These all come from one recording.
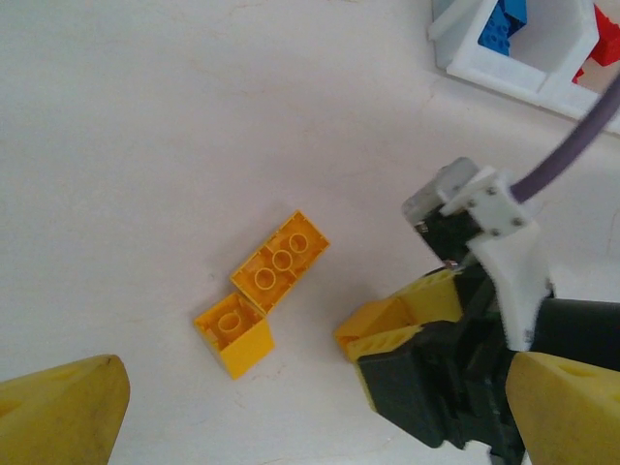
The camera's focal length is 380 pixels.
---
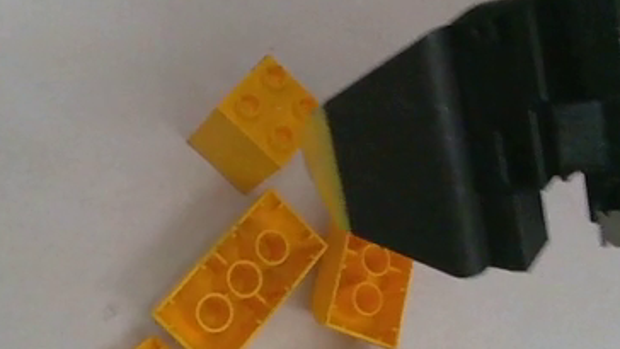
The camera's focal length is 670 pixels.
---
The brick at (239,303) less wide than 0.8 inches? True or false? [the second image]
false
